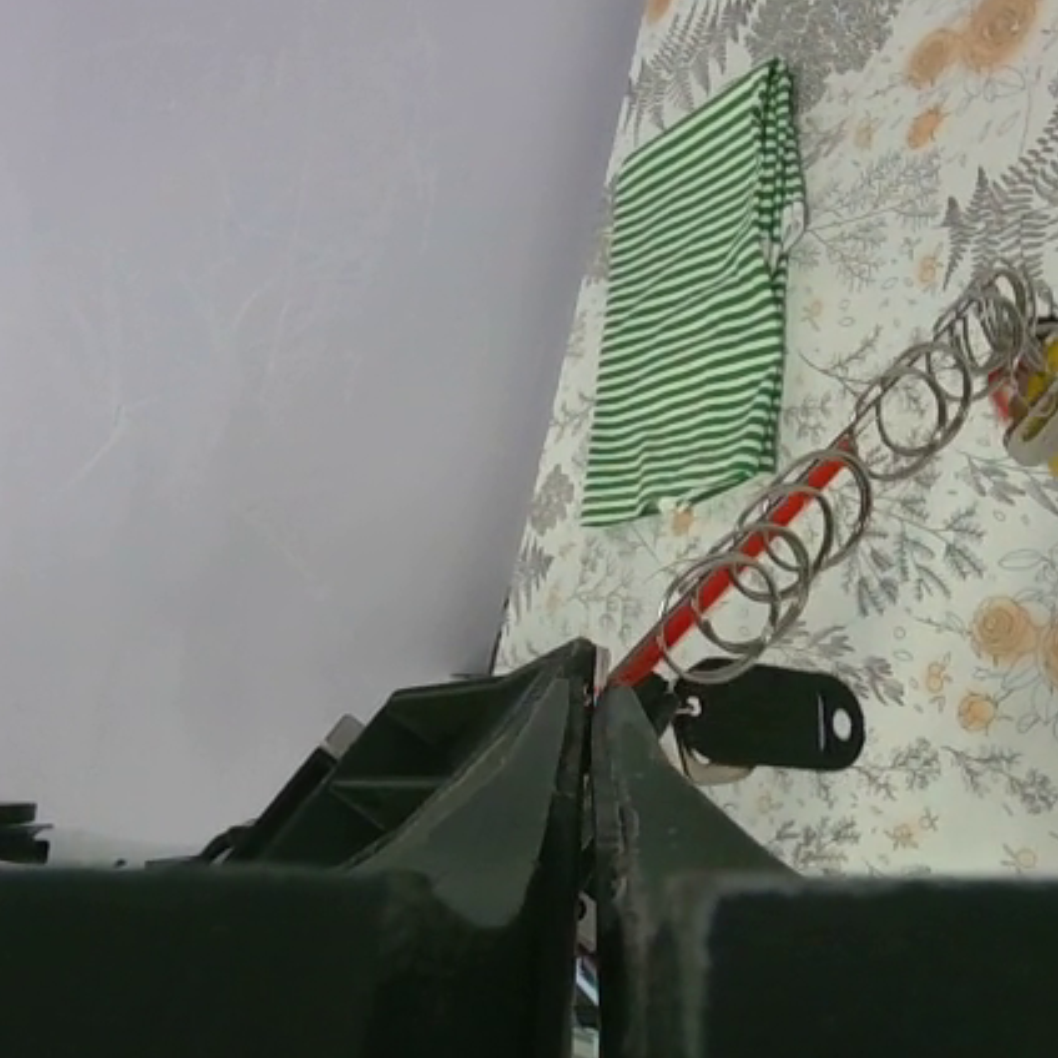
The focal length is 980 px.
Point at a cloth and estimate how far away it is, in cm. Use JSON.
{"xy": [707, 210], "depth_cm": 64.2}
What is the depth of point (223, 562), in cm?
77.6
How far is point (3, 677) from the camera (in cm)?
71.5
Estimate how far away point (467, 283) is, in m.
0.826
